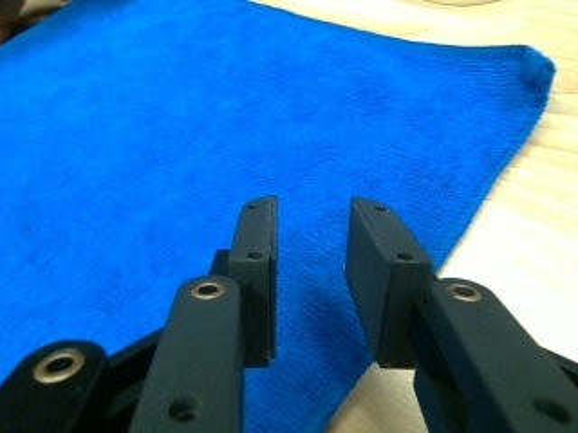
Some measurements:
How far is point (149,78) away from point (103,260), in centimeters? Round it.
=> Somewhere around 11 centimeters.
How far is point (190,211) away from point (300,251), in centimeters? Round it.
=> Somewhere around 5 centimeters.
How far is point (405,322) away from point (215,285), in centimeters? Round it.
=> Somewhere around 4 centimeters.
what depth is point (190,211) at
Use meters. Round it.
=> The camera is 0.16 meters from point (190,211).
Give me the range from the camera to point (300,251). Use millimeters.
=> The camera is 143 millimeters from point (300,251).
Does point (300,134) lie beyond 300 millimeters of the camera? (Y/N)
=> N
